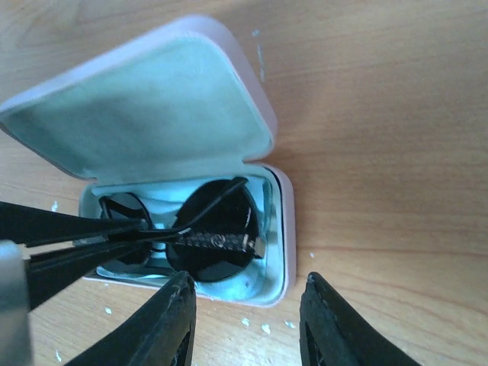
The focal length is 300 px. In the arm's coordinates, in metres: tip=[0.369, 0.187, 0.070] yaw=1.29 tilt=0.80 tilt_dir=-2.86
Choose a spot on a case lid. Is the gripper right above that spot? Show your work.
Case lid: at (192, 113)
Spot straight below the gripper: (307, 264)
Gap right in the picture ≈ -0.042 m
Gap up in the picture ≈ 0.073 m
Picture right, in the arm's axes = (cos(yaw), sin(yaw)) = (cos(1.29), sin(1.29)) = (0.277, 0.961)
Picture up, in the arm's axes = (-sin(yaw), cos(yaw)) = (-0.961, 0.277)
Move = gap right × picture right + gap up × picture up = -0.042 × (0.277, 0.961) + 0.073 × (-0.961, 0.277) = (-0.082, -0.020) m
New position = tip + move = (0.369, 0.187) + (-0.082, -0.020) = (0.287, 0.167) m
Length of the move = √((-0.082)² + (-0.020)²) = 0.084 m
Lined up (within 0.02 m)? 0.084 ≥ 0.02, so no
